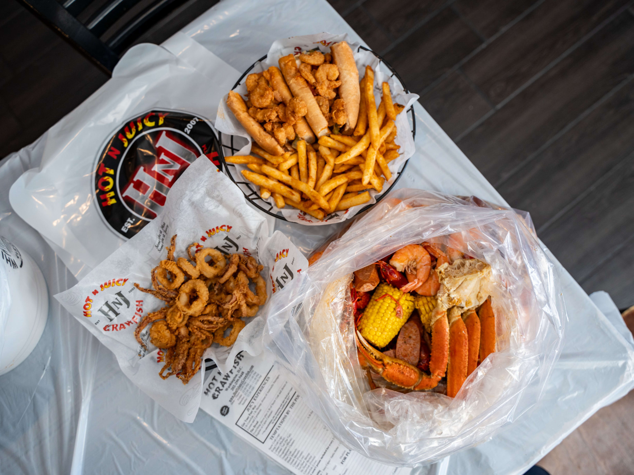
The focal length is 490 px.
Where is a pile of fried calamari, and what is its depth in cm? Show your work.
Pixel: (199, 305)
Opposite edges: (158, 373), (239, 254)
Apparent span = √((239 − 158)² + (373 − 254)²) = 144 px
Physical span ≈ 17.5 cm
Distance = focal length × physical span ÷ apparent span = 490 × 17.5 ÷ 144 = 59.5 cm
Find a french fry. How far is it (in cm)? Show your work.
Pixel: (371, 106)
Opposite edges: (368, 66), (376, 148)
Apparent span = √((376 − 368)² + (148 − 66)²) = 82 px
Physical span ≈ 10.1 cm
Distance = focal length × physical span ÷ apparent span = 490 × 10.1 ÷ 82 = 60.4 cm
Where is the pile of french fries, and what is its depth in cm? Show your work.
Pixel: (331, 161)
Opposite edges: (262, 197), (403, 107)
Apparent span = √((403 − 262)² + (197 − 107)²) = 167 px
Physical span ≈ 20.7 cm
Distance = focal length × physical span ÷ apparent span = 490 × 20.7 ÷ 167 = 60.7 cm
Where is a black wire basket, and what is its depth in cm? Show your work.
Pixel: (252, 188)
Opposite edges: (225, 173), (414, 118)
Apparent span = √((414 − 225)² + (173 − 118)²) = 197 px
Physical span ≈ 25.1 cm
Distance = focal length × physical span ÷ apparent span = 490 × 25.1 ÷ 197 = 62.4 cm
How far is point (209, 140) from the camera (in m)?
0.66
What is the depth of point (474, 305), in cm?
59.1
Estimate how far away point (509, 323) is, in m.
0.58
